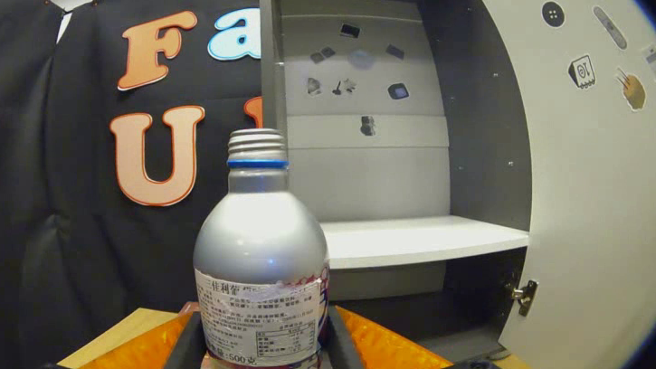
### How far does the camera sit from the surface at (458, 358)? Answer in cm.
approx. 31.7 centimeters

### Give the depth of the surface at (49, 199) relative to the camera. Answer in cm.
approx. 57.6 centimeters

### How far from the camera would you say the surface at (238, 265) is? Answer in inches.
approx. 3.8 inches

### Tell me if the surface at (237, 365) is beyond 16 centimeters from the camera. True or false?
false

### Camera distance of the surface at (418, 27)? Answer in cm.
approx. 61.8 centimeters

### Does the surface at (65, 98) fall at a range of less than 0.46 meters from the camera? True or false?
false

